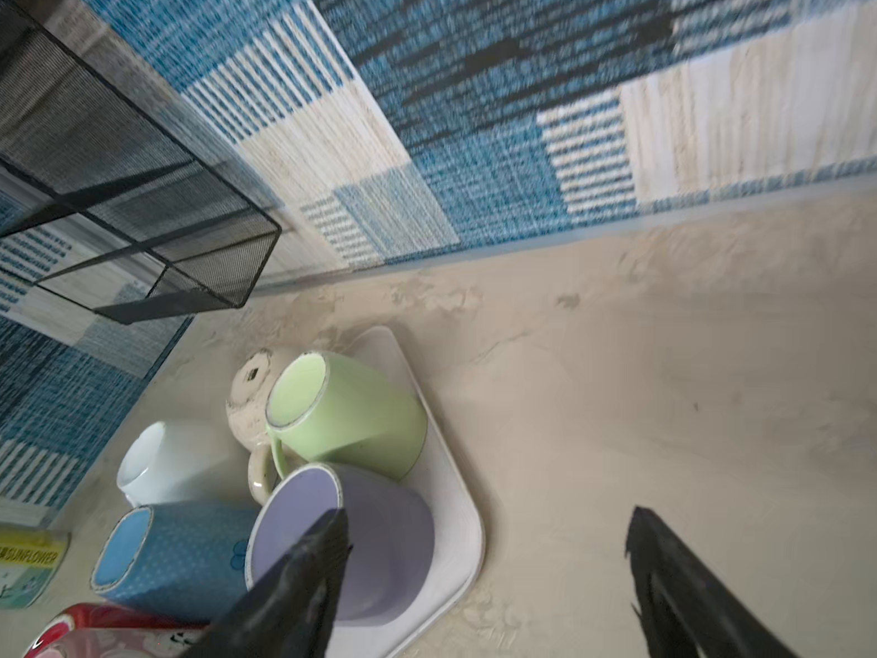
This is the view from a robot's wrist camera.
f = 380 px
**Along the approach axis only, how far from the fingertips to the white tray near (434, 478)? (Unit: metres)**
0.16 m

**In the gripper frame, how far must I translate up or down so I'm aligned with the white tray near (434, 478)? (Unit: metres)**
Down by 0.16 m

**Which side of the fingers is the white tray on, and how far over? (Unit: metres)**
Left by 0.05 m

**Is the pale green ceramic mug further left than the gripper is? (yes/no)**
Yes

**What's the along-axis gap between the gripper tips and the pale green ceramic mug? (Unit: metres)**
0.14 m

